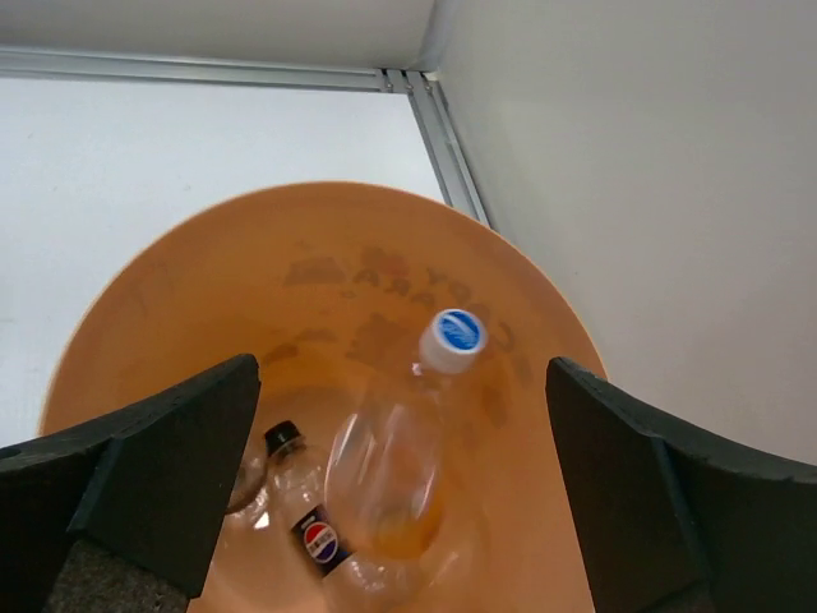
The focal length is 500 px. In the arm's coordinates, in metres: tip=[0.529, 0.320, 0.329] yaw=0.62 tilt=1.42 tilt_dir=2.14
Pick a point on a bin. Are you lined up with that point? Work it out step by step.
Bin: at (192, 294)
Where the gripper would land if it went straight down: (298, 512)
Gap right in the picture ≈ -0.081 m
Gap up in the picture ≈ 0.071 m
Picture right, in the arm's axes = (cos(yaw), sin(yaw)) = (cos(0.62), sin(0.62)) = (0.814, 0.581)
Picture up, in the arm's axes = (-sin(yaw), cos(yaw)) = (-0.581, 0.814)
Move = gap right * picture right + gap up * picture up = -0.081 * (0.814, 0.581) + 0.071 * (-0.581, 0.814) = (-0.107, 0.011) m
Goal = tip + move = (0.529, 0.320) + (-0.107, 0.011) = (0.422, 0.331) m
Distance to move = sqrt((-0.107)^2 + 0.011^2) = 0.108 m
Lined up (within 0.02 m)? 0.108 >= 0.02, so no
